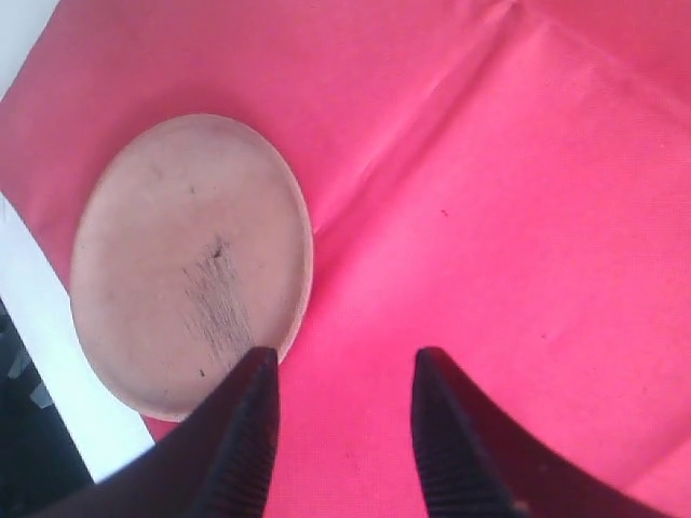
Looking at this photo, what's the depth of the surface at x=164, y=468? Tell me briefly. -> Maybe 7.1 cm.
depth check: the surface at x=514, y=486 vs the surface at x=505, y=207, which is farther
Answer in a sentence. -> It's the surface at x=505, y=207.
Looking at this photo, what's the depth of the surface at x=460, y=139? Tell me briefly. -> About 22.3 cm.
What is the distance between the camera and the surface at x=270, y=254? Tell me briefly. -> 25.3 cm, roughly.
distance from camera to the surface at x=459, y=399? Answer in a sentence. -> The camera is 9.2 cm from the surface at x=459, y=399.
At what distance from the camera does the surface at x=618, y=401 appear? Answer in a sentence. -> The surface at x=618, y=401 sits about 18.8 cm away.
